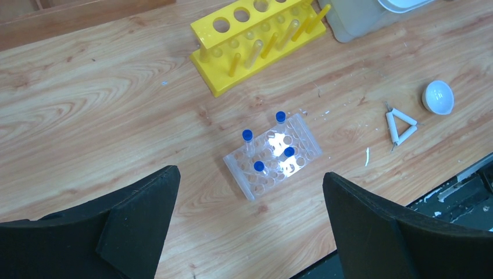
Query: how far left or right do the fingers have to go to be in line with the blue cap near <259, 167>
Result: Looks like 0.4 inches right.
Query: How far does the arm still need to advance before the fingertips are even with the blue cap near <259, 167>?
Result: It's 3.9 inches.
